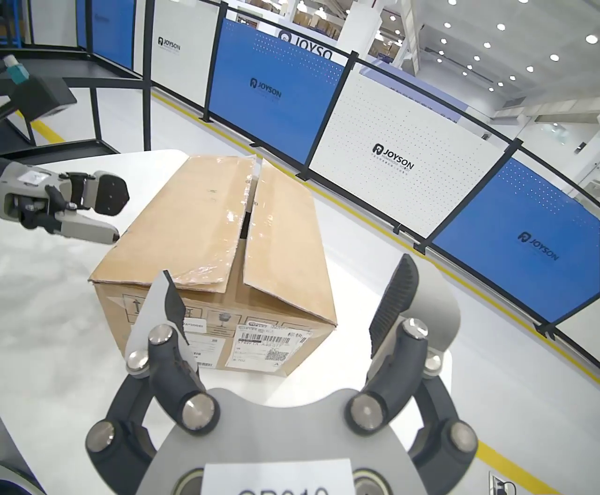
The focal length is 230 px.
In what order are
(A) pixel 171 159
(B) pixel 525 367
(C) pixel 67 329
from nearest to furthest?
(C) pixel 67 329 < (A) pixel 171 159 < (B) pixel 525 367

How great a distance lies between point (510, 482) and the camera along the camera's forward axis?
0.952m

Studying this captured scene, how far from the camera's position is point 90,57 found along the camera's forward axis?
74.0 cm

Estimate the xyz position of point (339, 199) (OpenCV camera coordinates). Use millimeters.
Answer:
(525, -554, 2387)

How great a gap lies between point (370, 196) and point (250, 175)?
88.26 inches

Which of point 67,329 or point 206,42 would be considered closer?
point 67,329

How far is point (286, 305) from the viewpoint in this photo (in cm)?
25.0

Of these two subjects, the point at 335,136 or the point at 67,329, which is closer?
the point at 67,329

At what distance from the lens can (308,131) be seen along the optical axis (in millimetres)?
2252

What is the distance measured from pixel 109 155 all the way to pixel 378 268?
5.659 ft

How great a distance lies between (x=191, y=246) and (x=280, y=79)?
2.453m

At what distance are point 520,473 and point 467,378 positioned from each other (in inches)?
19.34

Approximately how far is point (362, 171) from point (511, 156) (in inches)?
47.91

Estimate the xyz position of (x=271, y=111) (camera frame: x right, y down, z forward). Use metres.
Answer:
(-0.188, -1.455, 2.254)

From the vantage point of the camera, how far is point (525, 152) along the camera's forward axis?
63.02 inches

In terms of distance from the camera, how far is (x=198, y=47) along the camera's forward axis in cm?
207.3

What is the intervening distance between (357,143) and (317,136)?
16.20 inches

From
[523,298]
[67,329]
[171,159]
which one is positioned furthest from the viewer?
[523,298]

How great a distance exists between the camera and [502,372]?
4.812 feet

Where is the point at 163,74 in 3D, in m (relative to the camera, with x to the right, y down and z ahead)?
(-1.380, -1.977, 2.337)

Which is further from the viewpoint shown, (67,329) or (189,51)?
(189,51)

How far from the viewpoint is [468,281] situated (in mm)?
2184

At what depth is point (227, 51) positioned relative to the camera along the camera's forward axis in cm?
205.2
